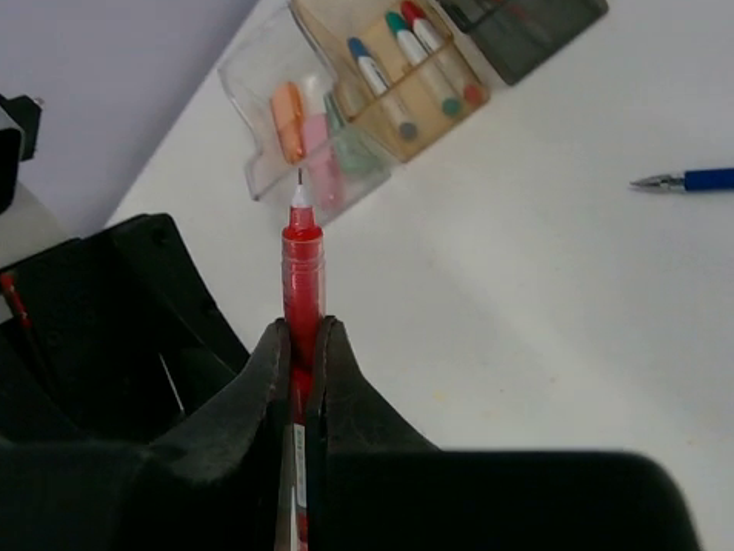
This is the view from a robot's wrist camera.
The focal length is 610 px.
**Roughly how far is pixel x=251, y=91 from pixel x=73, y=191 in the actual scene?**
Roughly 25.8cm.

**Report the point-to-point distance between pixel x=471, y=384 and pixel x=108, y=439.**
Around 19.4cm, point to point.

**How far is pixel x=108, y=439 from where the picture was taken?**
It's roughly 21.1cm from the lens.

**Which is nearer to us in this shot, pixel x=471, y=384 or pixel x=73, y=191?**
Pixel x=471, y=384 is closest.

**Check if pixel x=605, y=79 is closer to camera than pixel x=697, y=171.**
no

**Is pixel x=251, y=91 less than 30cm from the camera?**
no

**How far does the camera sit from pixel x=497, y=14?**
That's 34.0cm.

